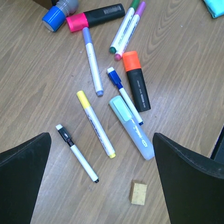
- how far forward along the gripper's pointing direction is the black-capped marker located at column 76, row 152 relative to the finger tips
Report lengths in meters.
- Approx. 0.059 meters.
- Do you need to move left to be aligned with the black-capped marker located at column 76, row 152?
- Yes.
